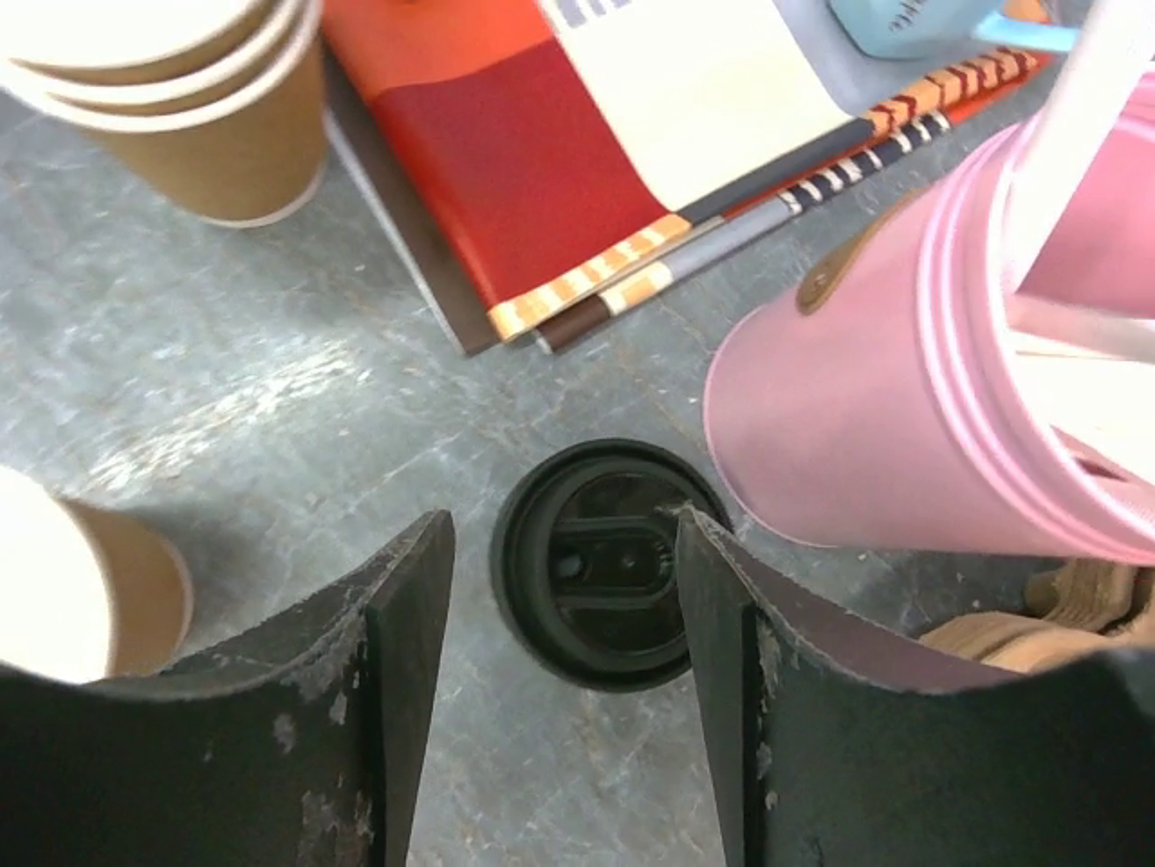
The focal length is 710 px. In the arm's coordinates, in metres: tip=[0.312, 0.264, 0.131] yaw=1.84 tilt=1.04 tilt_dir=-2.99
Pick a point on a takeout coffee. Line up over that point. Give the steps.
Takeout coffee: pixel (614, 566)
Spot straight below the gripper: (517, 541)
Offset right in the picture ≈ 0.033 m
Offset up in the picture ≈ -0.008 m
Picture right, in the arm's axes = (cos(yaw), sin(yaw)) = (cos(1.84), sin(1.84)) = (-0.266, 0.964)
Picture up, in the arm's axes = (-sin(yaw), cos(yaw)) = (-0.964, -0.266)
Move = offset right * picture right + offset up * picture up = 0.033 * (-0.266, 0.964) + (-0.008) * (-0.964, -0.266) = (-0.001, 0.034) m
Goal = tip + move = (0.312, 0.264) + (-0.001, 0.034) = (0.311, 0.298) m
Distance to move = sqrt((-0.001)^2 + 0.034^2) = 0.034 m
Lined up before the move (within 0.02 m)? 0.034 >= 0.02, so no
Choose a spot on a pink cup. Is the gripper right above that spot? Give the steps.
Pink cup: pixel (939, 362)
Spot straight below the gripper: (517, 541)
Offset right in the picture ≈ 0.076 m
Offset up in the picture ≈ 0.035 m
Picture right, in the arm's axes = (cos(yaw), sin(yaw)) = (cos(1.84), sin(1.84)) = (-0.266, 0.964)
Picture up, in the arm's axes = (-sin(yaw), cos(yaw)) = (-0.964, -0.266)
Move = offset right * picture right + offset up * picture up = 0.076 * (-0.266, 0.964) + 0.035 * (-0.964, -0.266) = (-0.054, 0.064) m
Goal = tip + move = (0.312, 0.264) + (-0.054, 0.064) = (0.258, 0.328) m
Distance to move = sqrt((-0.054)^2 + 0.064^2) = 0.084 m
Lined up (within 0.02 m)? 0.084 >= 0.02, so no
